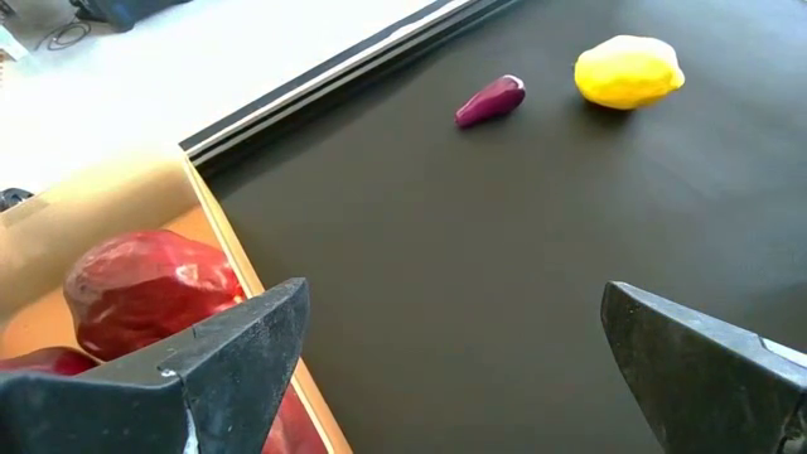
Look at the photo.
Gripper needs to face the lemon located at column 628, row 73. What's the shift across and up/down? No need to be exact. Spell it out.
Right by fourteen centimetres, up by six centimetres.
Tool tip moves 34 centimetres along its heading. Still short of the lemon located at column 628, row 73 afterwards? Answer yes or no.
No.
